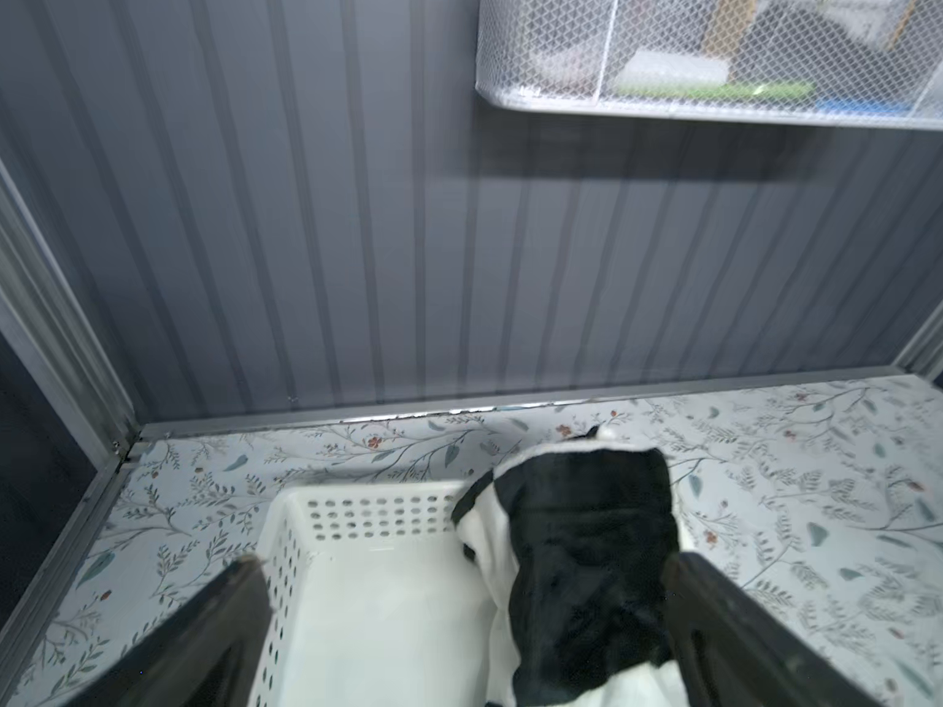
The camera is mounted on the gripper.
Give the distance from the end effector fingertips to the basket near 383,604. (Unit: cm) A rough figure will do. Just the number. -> 32
